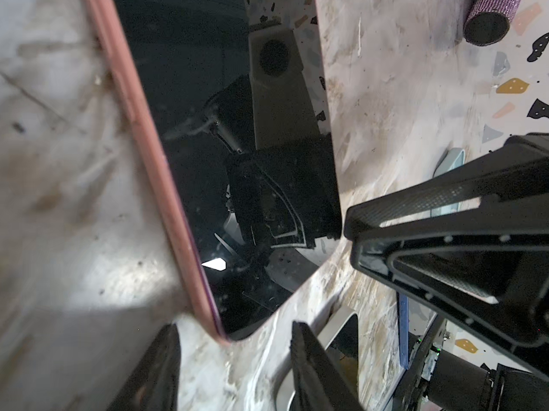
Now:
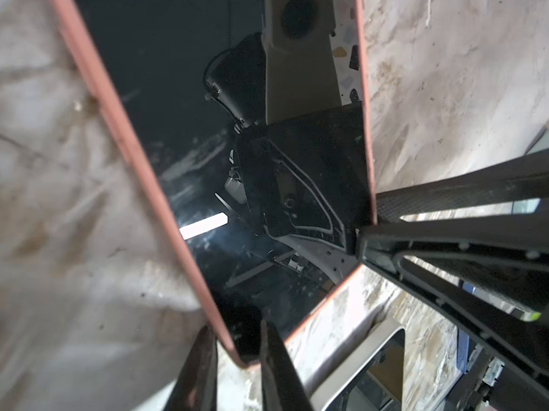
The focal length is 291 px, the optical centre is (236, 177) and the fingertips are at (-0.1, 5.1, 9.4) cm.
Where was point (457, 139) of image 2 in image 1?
[386, 150]
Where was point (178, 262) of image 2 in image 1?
[170, 234]
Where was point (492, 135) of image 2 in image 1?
[410, 150]
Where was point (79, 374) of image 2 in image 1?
[78, 343]
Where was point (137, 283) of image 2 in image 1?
[135, 251]
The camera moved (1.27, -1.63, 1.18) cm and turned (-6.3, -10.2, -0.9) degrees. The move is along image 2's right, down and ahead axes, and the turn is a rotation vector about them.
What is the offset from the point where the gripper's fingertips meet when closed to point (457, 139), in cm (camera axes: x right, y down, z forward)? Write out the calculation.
Same point in image 1: (386, 150)
Lens distortion: small
Corrected for the turn = (386, 150) rotated by (6.3, 10.2, 0.9) degrees = (463, 115)
Shift in y = 115 - 139 = -24 px
Pixels from centre = 115 - 177 = -62 px
Depth = (focal length × move down - pixels from centre × move ahead) / shift = (291 × (-1.63) - (-62) × 1.18) / (-24) = (-474.33 - (-73.16)) / (-24) = -401.17 / (-24) = 16.7 cm
Right of the camera ≈ 12.7 cm
Down from the camera ≈ -2.0 cm
From the fingertips = (right, down, depth) - fingertips = (12.7, -2.0, 16.7) - (-0.1, 5.1, 9.4) = (12.8, -7.1, 7.3) cm
Between the fingers? no
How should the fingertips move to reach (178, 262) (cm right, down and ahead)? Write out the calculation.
Same point in image 1: (170, 234)
Lens distortion: small
Corrected for the turn = (170, 234) rotated by (6.3, 10.2, 0.9) degrees = (223, 200)
Shift in y = 200 - 262 = -62 px
Pixels from centre = 200 - 177 = 23 px
Depth = (focal length × move down - pixels from centre × move ahead) / shift = (291 × (-1.63) - 23 × 1.18) / (-62) = (-474.33 - 27.14) / (-62) = -501.47 / (-62) = 8.1 cm
Right of the camera ≈ -1.6 cm
Down from the camera ≈ 2.2 cm
From the fingertips = (right, down, depth) - fingertips = (-1.6, 2.2, 8.1) - (-0.1, 5.1, 9.4) = (-1.5, -2.9, -1.3) cm
Between the fingers? no
